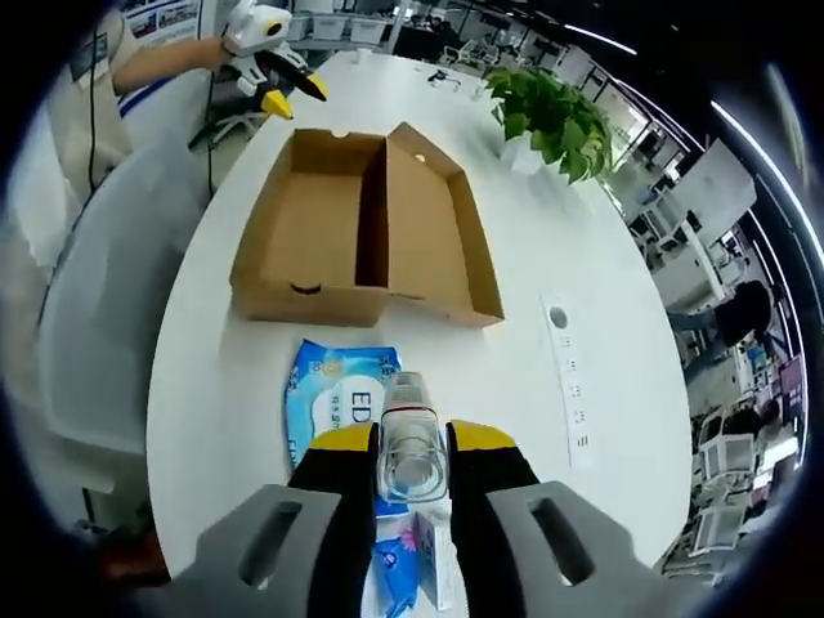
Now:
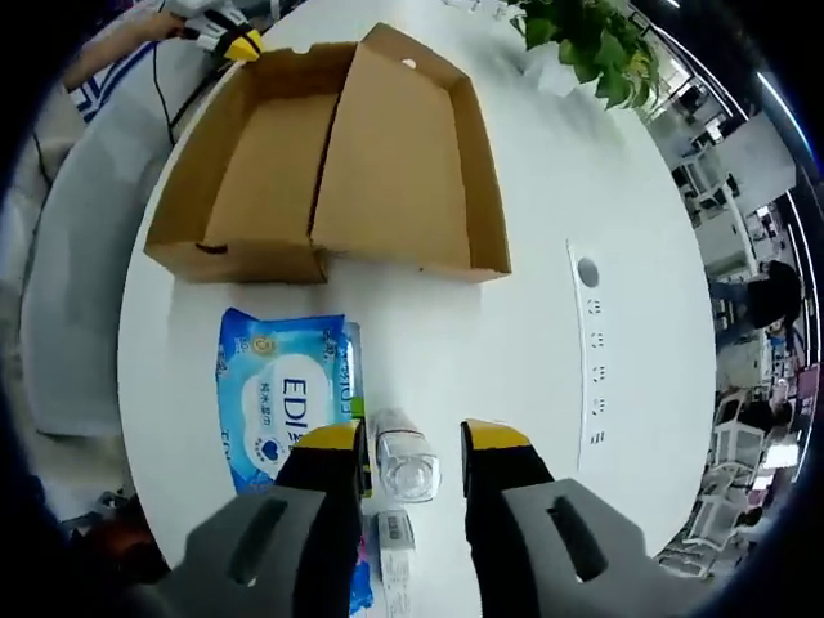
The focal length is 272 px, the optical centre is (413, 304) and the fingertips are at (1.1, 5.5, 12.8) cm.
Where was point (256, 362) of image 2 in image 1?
[326, 381]
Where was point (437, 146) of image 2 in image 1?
[444, 227]
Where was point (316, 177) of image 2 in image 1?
[357, 240]
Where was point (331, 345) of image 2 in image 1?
[387, 368]
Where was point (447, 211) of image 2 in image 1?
[455, 275]
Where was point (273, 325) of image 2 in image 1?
[340, 352]
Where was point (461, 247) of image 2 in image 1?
[466, 299]
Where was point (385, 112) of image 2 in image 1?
[413, 201]
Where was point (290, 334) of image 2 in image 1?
[353, 359]
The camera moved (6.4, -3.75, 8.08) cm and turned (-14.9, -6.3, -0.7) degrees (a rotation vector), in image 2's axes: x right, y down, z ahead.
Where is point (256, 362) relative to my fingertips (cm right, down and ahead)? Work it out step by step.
Match in image 1: (326, 381)
Lens distortion: too large to triangulate
Depth ~ 17.8 cm
Right of the camera ~ -11.8 cm
Down from the camera ~ 4.4 cm
Offset = (right, down, depth) - fingertips = (-11.8, 4.4, 17.8) - (1.1, 5.5, 12.8) = (-12.9, -1.1, 5.0) cm
Between the fingers? no
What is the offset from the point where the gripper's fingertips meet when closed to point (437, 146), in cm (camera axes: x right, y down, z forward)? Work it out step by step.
Match in image 1: (444, 227)
Lens distortion: significant, but it mostly cancels in the depth
With the camera's turn undone = (444, 227) rotated by (14.9, 6.3, 0.7) degrees = (482, 140)
Disparity in x = 482 - 437 = 45 px
Pixels from centre = 482 - 413 = 69 px
Depth = (focal length * move right - pixels from centre * move ahead) / disparity = (272 * 6.4 - 69 * 8.08) / 45 = (1740.8 - 557.52) / 45 = 1183.28 / 45 = 26.3 cm
Right of the camera ~ 2.6 cm
Down from the camera ~ -17.5 cm
Offset = (right, down, depth) - fingertips = (2.6, -17.5, 26.3) - (1.1, 5.5, 12.8) = (1.5, -23.0, 13.5) cm
Between the fingers? no
